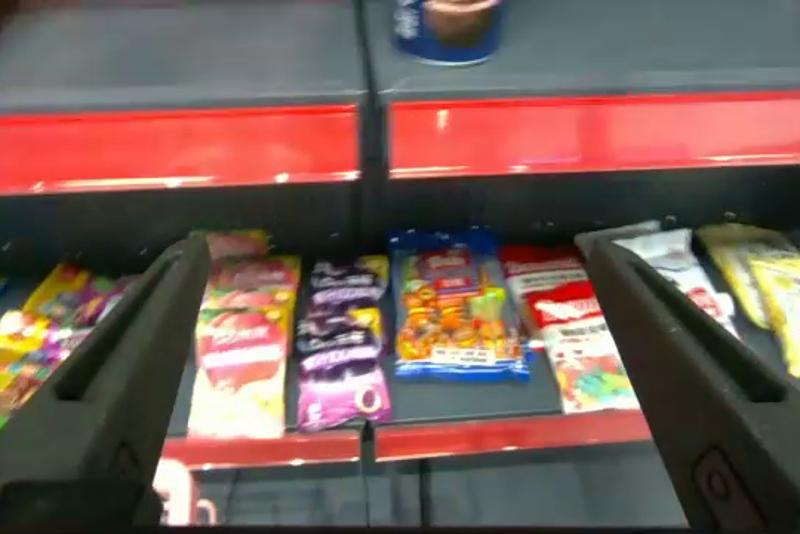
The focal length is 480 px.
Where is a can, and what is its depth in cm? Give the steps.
Position in the image: (446, 28)
Endpoints: (394, 32), (498, 32)
Apparent size = 498 - 394 = 104 px
Actual size ≈ 6.0 cm
Distance from the camera = focal length · actual size / apparent size = 480 · 6.0 / 104 = 27.7 cm
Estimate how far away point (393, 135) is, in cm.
25.8
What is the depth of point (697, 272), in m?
0.658
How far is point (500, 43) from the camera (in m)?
0.287
